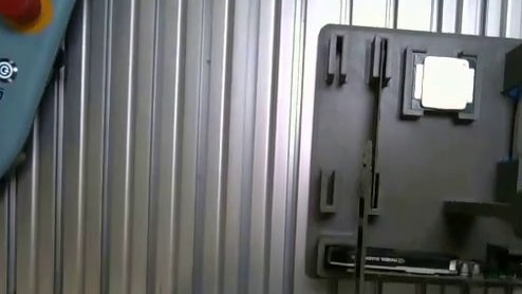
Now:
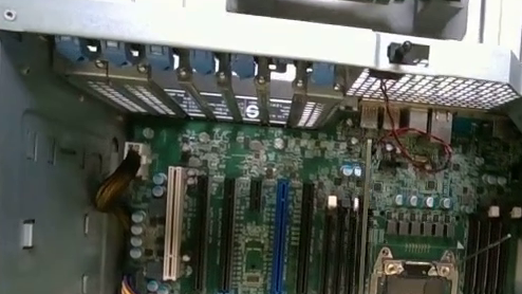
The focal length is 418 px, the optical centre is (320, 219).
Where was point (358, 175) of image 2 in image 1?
out of view
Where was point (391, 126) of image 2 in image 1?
out of view
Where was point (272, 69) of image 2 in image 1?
out of view
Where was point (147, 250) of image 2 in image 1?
out of view
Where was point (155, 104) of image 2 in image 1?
out of view
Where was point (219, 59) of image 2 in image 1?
out of view
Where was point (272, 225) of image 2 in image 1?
out of view
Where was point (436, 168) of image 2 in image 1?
out of view
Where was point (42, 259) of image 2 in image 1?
out of view
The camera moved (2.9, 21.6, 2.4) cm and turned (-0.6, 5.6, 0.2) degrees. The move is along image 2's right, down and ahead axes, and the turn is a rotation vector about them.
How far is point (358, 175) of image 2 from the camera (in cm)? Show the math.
Match in image 1: out of view, so can't triangulate
Estimated depth ≈ 33.7 cm
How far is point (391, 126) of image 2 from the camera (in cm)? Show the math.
Match in image 1: out of view, so can't triangulate
Estimated depth ≈ 32.4 cm
